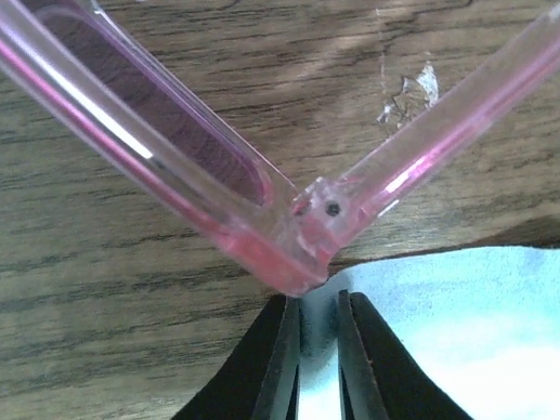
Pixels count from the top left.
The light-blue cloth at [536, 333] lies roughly 6 cm from the fingertips.
